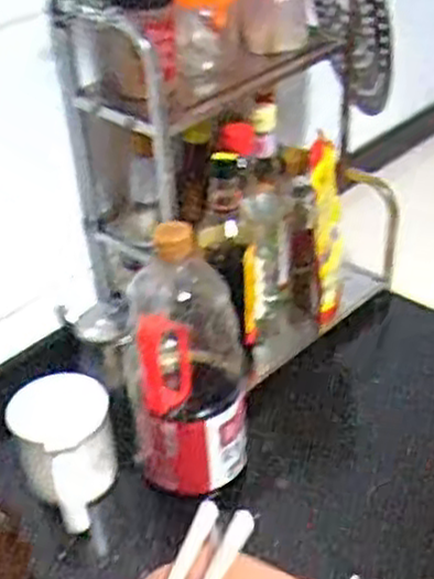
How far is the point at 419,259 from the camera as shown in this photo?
1.148 m

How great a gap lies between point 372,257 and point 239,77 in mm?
352

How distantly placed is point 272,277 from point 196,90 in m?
0.262

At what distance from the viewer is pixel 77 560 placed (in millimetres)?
808

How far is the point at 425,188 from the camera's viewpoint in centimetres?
141.4

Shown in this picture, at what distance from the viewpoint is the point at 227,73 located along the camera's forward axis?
915mm

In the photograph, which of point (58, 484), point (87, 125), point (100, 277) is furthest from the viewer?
point (100, 277)

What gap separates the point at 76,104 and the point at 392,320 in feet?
1.537

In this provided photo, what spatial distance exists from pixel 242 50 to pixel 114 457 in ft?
1.541

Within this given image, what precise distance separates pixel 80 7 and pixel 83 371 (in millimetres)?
358

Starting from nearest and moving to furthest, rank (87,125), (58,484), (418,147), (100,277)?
(58,484), (87,125), (100,277), (418,147)

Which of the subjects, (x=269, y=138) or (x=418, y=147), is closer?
(x=269, y=138)

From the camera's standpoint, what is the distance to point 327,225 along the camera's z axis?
1072mm

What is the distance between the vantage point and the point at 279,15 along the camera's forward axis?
952 mm

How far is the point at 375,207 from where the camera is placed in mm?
1109

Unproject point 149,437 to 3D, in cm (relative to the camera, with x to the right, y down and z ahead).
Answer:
(-6.7, 14.5, 80.0)

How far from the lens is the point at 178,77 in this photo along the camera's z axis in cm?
88.0

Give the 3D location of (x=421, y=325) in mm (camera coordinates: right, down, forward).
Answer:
(261, 48, 1068)

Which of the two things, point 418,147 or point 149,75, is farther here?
point 418,147

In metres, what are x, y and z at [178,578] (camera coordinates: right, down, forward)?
(-0.018, 0.141, 0.391)

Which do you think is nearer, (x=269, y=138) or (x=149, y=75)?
(x=149, y=75)

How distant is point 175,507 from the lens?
93.6cm

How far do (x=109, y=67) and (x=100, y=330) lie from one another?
28.0 cm
